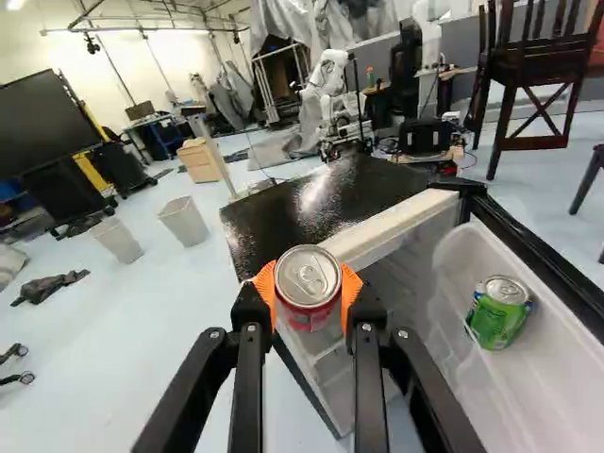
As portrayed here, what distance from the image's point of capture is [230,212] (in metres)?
0.601

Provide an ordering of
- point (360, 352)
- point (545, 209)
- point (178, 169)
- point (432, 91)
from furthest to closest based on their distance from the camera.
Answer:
point (178, 169)
point (432, 91)
point (545, 209)
point (360, 352)

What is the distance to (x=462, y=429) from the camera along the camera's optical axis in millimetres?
80

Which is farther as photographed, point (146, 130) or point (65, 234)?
point (146, 130)

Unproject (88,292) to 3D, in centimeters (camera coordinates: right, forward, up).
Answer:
(-197.9, 196.6, -50.9)

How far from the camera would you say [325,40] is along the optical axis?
10.245 feet

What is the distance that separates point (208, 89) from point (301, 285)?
9266mm

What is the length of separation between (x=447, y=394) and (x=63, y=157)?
425.2cm

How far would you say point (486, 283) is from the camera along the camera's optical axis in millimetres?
329

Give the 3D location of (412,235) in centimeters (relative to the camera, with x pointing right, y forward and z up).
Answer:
(18.8, 41.8, -0.1)

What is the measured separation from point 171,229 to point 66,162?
2440 mm

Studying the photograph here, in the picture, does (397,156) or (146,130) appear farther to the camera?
(146,130)

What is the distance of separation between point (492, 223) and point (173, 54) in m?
8.945

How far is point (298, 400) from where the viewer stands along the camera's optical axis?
0.922 metres

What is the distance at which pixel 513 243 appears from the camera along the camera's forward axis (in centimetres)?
33.1

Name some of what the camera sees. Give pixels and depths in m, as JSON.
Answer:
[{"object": "mini fridge", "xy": [283, 212], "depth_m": 0.536}, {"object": "door bin", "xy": [558, 387], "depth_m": 0.268}, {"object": "green drink can", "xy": [498, 317], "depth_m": 0.309}, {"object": "red drink can", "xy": [308, 317], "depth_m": 0.176}]

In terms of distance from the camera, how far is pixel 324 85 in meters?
2.216

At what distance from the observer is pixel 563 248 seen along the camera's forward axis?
1.177 m
